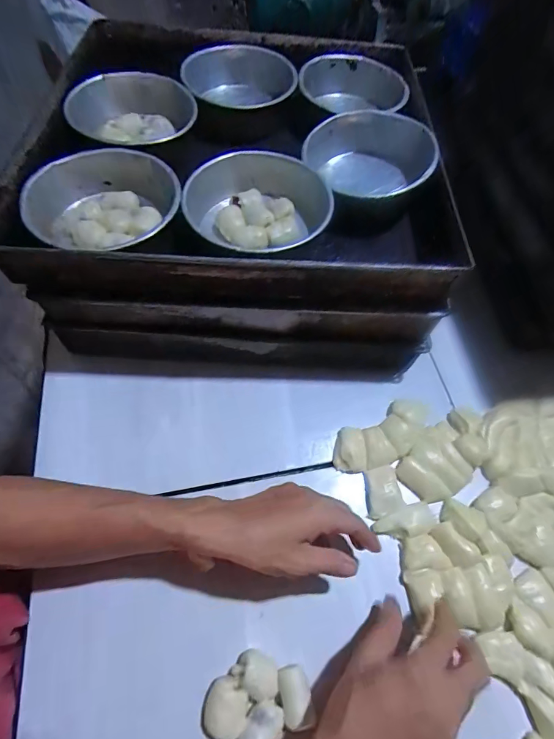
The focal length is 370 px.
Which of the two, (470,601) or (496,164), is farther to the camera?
(496,164)

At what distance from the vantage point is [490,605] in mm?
356

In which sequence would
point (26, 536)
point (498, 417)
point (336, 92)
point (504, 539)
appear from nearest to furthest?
point (26, 536)
point (504, 539)
point (498, 417)
point (336, 92)

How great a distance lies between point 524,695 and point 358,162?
604 millimetres

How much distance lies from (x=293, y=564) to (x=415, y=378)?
29.7 cm

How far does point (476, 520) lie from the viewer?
396 mm

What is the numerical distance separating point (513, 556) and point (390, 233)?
385 mm

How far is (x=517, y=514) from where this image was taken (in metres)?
0.394

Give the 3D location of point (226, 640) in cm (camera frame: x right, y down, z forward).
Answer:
(-5.2, 27.6, 38.3)

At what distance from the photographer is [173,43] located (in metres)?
0.584

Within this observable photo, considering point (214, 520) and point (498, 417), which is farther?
point (498, 417)

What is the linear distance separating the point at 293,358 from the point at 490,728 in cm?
38.9

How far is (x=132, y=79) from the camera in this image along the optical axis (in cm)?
49.4

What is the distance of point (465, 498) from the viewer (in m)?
0.421

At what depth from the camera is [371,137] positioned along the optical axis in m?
0.494

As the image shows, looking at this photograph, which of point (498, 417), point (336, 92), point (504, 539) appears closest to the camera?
point (504, 539)

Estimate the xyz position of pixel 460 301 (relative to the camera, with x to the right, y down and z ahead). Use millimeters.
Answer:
(287, -106, 588)

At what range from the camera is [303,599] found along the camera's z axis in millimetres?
406

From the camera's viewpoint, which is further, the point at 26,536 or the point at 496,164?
the point at 496,164

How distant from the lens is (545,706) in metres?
0.325

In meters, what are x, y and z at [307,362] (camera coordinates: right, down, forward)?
(0.039, -0.009, 0.472)

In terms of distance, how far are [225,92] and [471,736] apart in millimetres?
835

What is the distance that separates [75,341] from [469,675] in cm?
49.2
